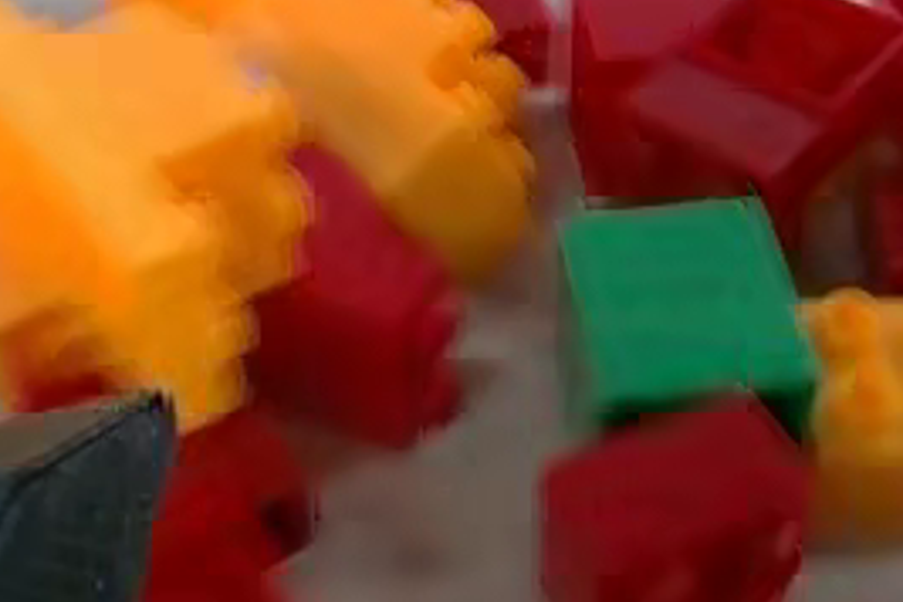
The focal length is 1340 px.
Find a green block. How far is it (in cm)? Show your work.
Position in the image: (681, 312)
Edges: (563, 317), (803, 317)
Span in the image = 803 - 563 = 240 px
Real span: about 3.5 cm
Depth = focal length * real span / span in the image = 1340 * 3.5 / 240 = 19.5 cm
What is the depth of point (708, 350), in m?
0.190
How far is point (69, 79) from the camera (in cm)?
19.4
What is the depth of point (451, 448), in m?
0.209
